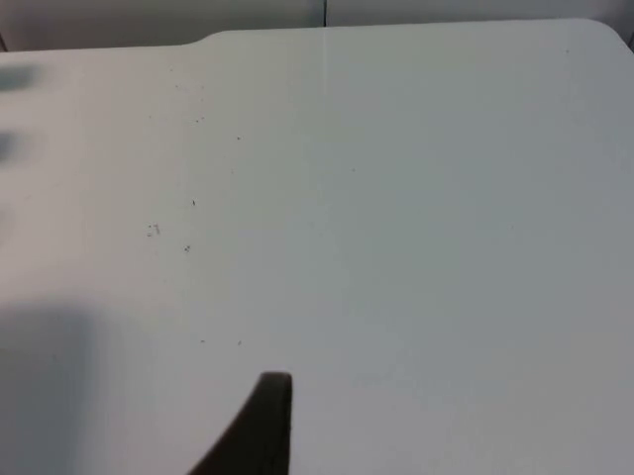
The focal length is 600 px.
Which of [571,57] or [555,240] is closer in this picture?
[555,240]

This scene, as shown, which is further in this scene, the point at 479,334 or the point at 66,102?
the point at 66,102

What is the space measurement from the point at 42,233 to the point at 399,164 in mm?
325

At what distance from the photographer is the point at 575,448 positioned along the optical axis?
39.2 cm

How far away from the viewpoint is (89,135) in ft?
1.99

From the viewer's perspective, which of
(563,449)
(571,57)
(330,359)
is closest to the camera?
(563,449)

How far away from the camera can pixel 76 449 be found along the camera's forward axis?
39.4cm

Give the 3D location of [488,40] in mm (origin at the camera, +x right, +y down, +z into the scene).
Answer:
(205, -256, 723)

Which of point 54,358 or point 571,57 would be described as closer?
point 54,358

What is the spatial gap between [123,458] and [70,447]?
0.119 ft

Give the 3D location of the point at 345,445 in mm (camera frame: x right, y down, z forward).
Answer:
(19, 124, 393)

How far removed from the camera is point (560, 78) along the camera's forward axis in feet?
2.19

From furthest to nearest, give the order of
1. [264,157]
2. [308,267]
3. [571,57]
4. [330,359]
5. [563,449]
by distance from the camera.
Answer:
[571,57]
[264,157]
[308,267]
[330,359]
[563,449]

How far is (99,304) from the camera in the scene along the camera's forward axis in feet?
1.54

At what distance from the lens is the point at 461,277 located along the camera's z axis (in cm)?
48.5

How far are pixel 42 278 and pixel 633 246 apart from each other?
0.48 metres

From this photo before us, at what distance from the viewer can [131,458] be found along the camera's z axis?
1.278 ft

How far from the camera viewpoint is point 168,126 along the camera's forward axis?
0.61 m

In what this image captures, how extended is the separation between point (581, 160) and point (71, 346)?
47.8 cm

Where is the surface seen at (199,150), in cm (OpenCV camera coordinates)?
(-11.3, -10.2, 59.0)

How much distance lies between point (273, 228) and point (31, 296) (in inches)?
7.84

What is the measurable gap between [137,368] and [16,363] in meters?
0.09

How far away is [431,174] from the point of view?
567 mm
